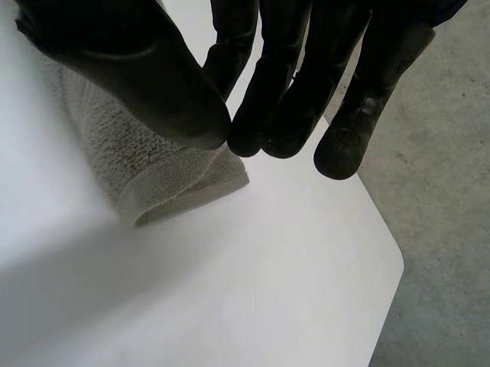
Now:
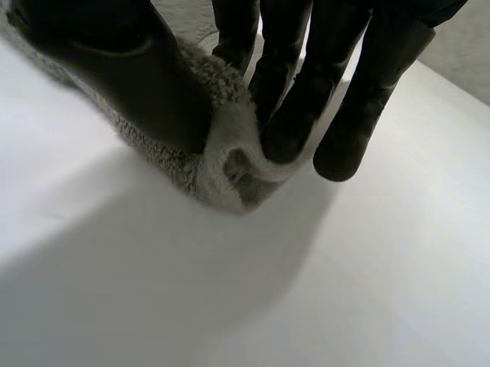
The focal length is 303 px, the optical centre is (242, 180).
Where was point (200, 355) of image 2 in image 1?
[132, 268]
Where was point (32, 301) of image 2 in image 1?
[90, 234]
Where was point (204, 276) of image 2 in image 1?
[142, 244]
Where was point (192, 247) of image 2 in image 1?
[142, 233]
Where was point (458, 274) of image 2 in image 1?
[250, 281]
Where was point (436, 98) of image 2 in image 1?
[328, 185]
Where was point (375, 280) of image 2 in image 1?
[208, 269]
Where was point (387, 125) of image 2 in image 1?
[272, 198]
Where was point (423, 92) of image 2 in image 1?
[321, 179]
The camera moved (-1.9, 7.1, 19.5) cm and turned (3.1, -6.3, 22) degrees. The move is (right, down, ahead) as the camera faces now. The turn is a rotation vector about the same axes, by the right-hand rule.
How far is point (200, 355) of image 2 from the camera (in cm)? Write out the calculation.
In image 1: (132, 268)
Lens distortion: small
With the camera's turn undone = (132, 268) rotated by (-3.1, 6.3, -22) degrees = (209, 312)
Disparity in y = 312 - 355 = -43 px
Pixels from centre = 312 - 180 = 132 px
Depth = (focal length × move down - pixels from centre × move ahead) / disparity = (303 × 7.1 - 132 × 19.5) / (-43) = (2151.3 - 2574) / (-43) = -422.7 / (-43) = 9.8 cm
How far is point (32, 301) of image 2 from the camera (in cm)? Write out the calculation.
In image 1: (90, 234)
Lens distortion: small
With the camera's turn undone = (90, 234) rotated by (-3.1, 6.3, -22) degrees = (160, 294)
Disparity in x = 160 - 32 = 128 px
Pixels from centre = 160 - 242 = -82 px
Depth = (focal length × move right - pixels from centre × move ahead) / disparity = (303 × (-1.9) - (-82) × 19.5) / 128 = (-575.7 - (-1599)) / 128 = 1023.3 / 128 = 8.0 cm
